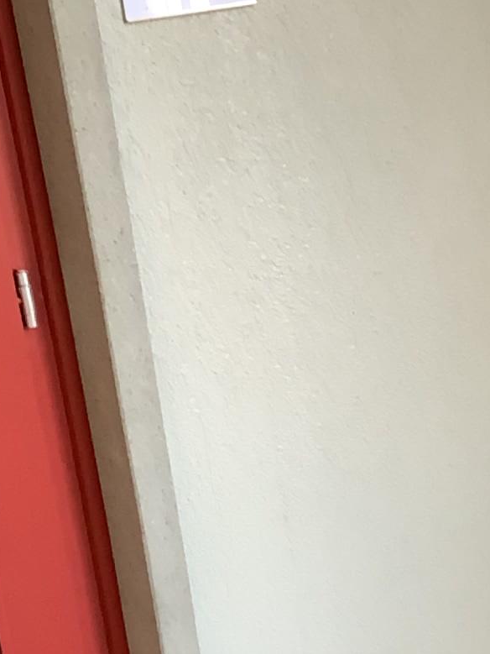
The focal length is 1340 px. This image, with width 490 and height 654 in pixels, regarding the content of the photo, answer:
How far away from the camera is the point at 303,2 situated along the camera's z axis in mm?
2094

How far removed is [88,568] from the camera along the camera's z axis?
2.23m

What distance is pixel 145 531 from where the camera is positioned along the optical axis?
2.15m

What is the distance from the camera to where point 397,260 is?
7.40ft

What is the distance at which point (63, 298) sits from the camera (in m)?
2.08

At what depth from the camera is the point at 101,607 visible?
7.42ft

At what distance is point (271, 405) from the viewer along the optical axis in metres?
2.21

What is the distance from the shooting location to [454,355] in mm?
2338

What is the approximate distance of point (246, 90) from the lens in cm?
208
